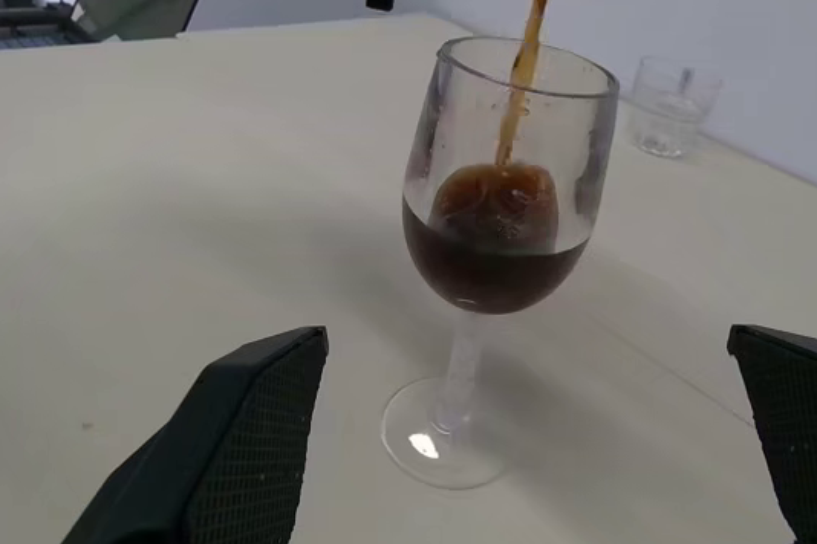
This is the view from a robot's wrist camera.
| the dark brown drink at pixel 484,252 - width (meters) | 0.055 |
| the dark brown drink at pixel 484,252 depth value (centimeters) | 20.3 |
